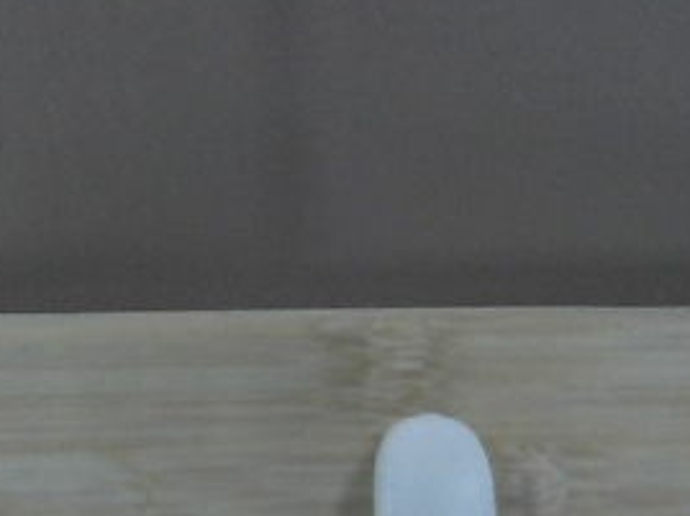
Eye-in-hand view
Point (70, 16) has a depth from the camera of 8 inches.
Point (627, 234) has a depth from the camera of 8 inches.
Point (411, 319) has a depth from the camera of 7 inches.
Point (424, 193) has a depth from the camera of 8 inches.
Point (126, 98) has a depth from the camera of 8 inches.
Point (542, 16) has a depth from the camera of 8 inches.
